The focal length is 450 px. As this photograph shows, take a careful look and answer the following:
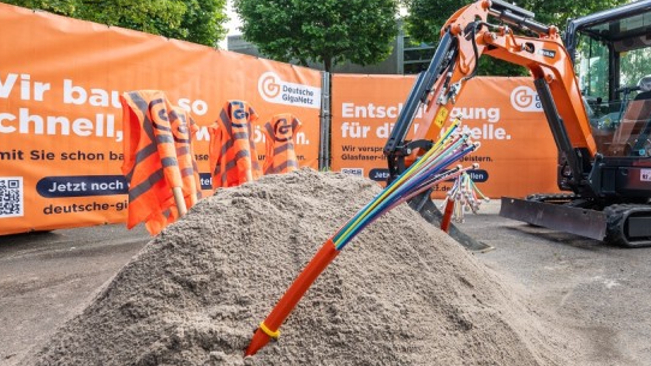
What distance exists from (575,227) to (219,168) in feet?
14.6

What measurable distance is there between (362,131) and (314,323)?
7455 mm

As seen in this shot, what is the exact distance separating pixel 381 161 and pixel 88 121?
5080mm

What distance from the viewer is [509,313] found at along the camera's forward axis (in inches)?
85.0

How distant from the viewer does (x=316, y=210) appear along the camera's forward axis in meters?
2.14

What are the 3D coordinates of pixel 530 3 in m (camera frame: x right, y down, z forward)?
(6.34, -5.56, 13.27)

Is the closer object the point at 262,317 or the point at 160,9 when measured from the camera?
the point at 262,317

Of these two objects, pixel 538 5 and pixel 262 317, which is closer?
pixel 262 317

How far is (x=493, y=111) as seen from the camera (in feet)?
29.0

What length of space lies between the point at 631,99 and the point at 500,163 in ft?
10.3

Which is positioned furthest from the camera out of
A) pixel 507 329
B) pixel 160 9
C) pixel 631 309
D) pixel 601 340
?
pixel 160 9

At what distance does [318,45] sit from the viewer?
17560 millimetres

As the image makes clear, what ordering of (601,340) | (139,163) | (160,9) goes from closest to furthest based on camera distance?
(601,340) < (139,163) < (160,9)

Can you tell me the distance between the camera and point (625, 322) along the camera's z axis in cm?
284

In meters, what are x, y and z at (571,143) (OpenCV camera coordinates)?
(3.43, -0.55, 5.96)

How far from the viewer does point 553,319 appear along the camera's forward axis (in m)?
2.70

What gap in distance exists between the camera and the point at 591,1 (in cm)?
1301

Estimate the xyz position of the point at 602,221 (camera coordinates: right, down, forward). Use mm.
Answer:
(3314, 460, 5100)

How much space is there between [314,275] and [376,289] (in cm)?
45

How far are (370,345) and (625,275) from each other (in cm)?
365

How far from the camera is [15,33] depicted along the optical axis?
5.13 metres

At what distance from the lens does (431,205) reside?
4502mm

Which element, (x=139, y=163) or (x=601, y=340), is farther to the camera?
(x=139, y=163)
